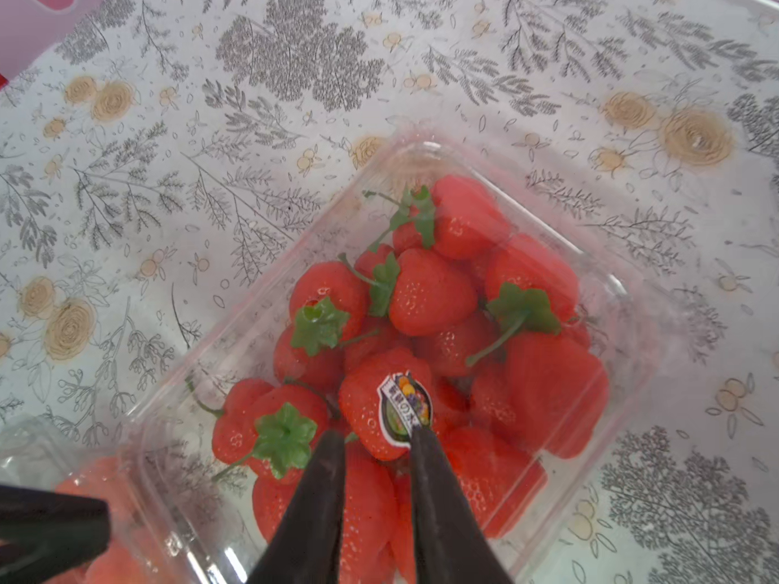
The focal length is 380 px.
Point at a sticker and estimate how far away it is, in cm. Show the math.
Position in the image: (405, 399)
Edge pixels: (379, 411), (431, 409)
Apparent size = √((431 - 379)² + (411 - 409)²) = 52 px
Actual size ≈ 1.8 cm
Depth = focal length · actual size / apparent size = 380 · 1.8 / 52 = 13.2 cm
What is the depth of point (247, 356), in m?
0.240
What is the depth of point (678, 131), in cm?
24.5
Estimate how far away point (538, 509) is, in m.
0.192
